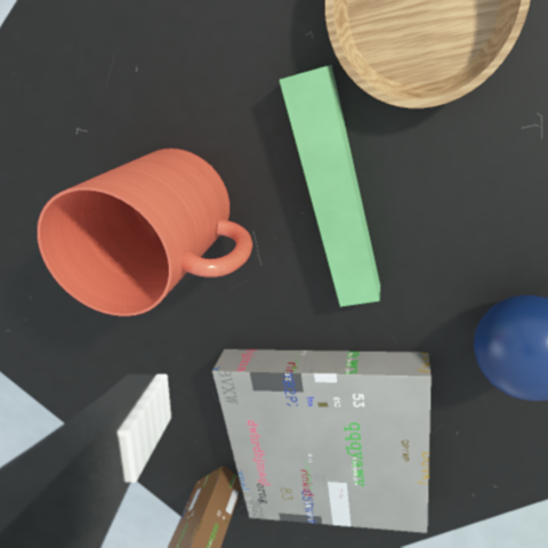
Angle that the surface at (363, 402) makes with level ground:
0°
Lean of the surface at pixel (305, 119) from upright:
90°
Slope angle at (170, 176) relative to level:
90°
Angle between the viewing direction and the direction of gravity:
31°
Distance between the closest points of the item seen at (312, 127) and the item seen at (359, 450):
5.4 cm
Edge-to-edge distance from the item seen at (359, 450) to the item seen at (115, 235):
9.3 cm
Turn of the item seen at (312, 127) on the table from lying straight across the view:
73°
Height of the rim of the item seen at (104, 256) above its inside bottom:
9.0 cm
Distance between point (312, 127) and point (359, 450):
25.4 cm
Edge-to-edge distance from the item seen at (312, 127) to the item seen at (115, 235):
4.4 cm
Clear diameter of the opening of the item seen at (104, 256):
7.1 cm
